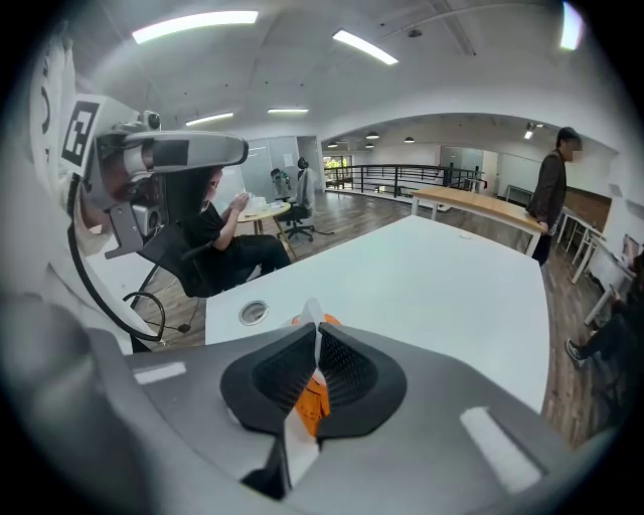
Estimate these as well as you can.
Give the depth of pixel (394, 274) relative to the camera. The depth is 364 millimetres.
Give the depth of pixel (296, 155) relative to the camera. The depth is 4384 millimetres.
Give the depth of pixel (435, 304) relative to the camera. The depth is 264 millimetres.
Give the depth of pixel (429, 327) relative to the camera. The depth is 228 millimetres.
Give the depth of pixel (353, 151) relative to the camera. The depth is 4630 millimetres.
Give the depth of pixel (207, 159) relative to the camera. The depth is 100 millimetres.
